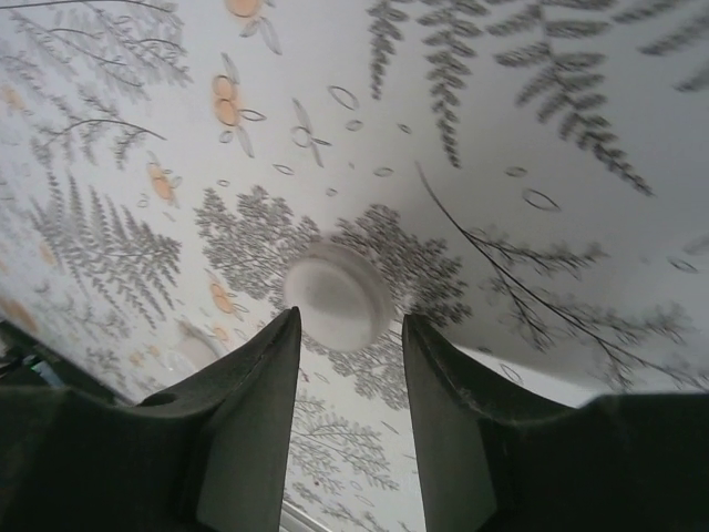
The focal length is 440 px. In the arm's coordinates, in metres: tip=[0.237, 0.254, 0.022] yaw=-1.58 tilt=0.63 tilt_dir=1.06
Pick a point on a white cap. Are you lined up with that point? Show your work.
White cap: pixel (335, 297)
Going straight down, the gripper lands at: (359, 312)
Offset right in the picture ≈ -0.010 m
Offset up in the picture ≈ 0.002 m
Picture right, in the arm's axes = (cos(yaw), sin(yaw)) = (cos(-1.58), sin(-1.58)) = (-0.009, -1.000)
Picture up, in the arm's axes = (-sin(yaw), cos(yaw)) = (1.000, -0.009)
Move = offset right * picture right + offset up * picture up = -0.010 * (-0.009, -1.000) + 0.002 * (1.000, -0.009) = (0.002, 0.010) m
Goal = tip + move = (0.237, 0.254) + (0.002, 0.010) = (0.239, 0.264) m
Length of the move = sqrt(0.002^2 + 0.010^2) = 0.010 m
Lined up (within 0.02 m)? 0.010 < 0.02, so yes
